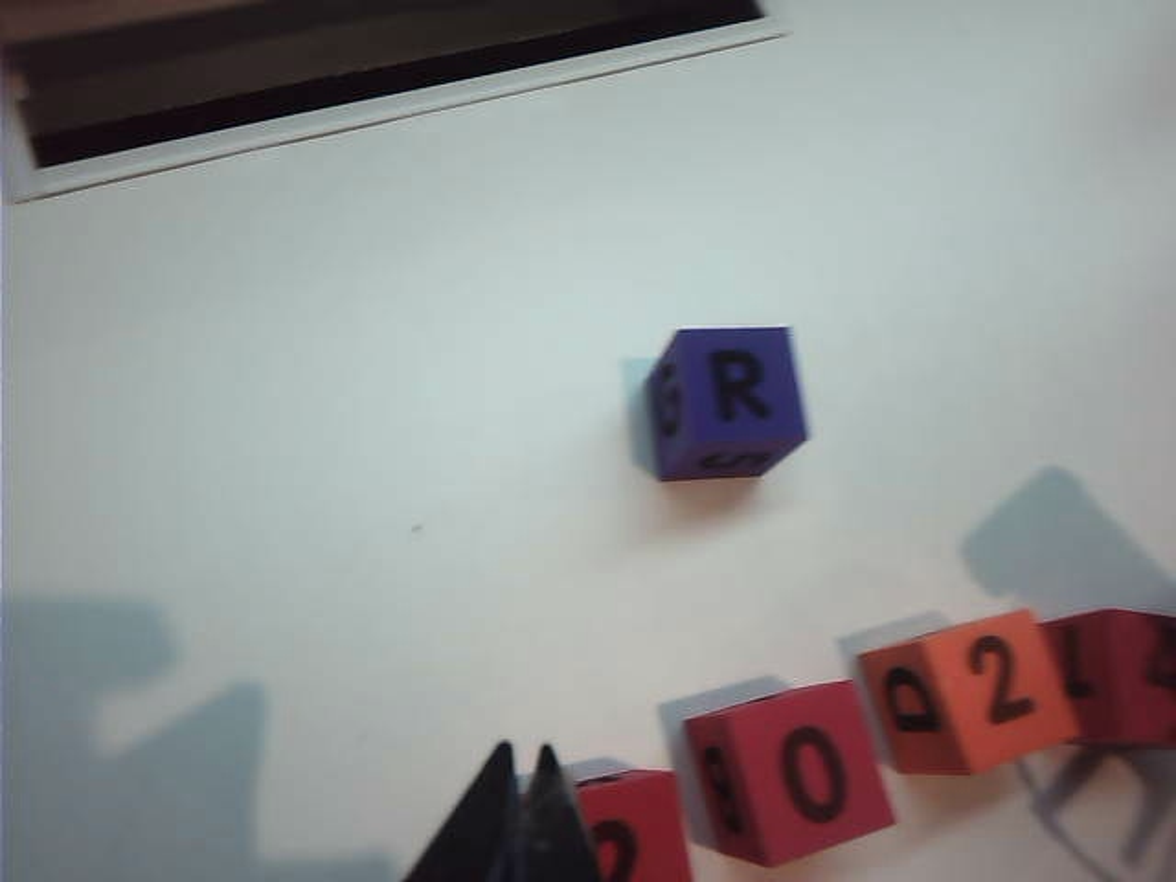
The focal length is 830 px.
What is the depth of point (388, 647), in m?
0.323
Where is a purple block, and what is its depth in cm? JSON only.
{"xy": [724, 394], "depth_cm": 33.3}
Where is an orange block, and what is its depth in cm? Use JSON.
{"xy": [969, 697], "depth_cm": 31.2}
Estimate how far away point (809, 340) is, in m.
0.410
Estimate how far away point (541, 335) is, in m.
0.381
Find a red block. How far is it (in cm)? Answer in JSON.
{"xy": [785, 761], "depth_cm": 29.0}
